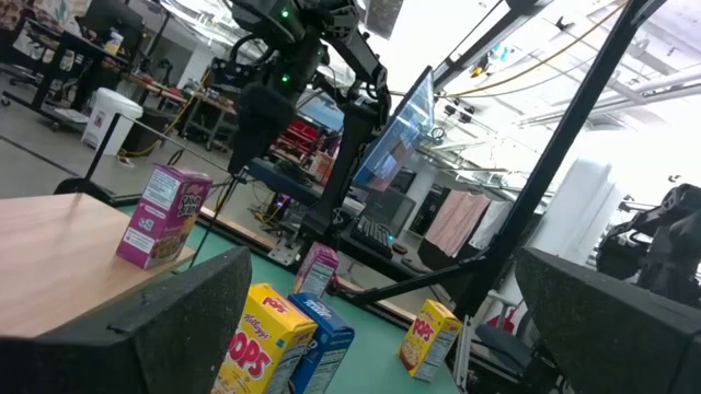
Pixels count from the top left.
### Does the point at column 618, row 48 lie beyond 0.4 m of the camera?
Yes.

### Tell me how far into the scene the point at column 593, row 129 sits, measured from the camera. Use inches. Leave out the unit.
146.9

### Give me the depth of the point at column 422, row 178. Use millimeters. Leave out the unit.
4456

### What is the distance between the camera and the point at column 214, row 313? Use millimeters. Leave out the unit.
83

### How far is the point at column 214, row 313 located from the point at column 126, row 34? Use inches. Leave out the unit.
187.3

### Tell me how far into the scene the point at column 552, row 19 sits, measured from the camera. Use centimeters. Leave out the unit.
302.6

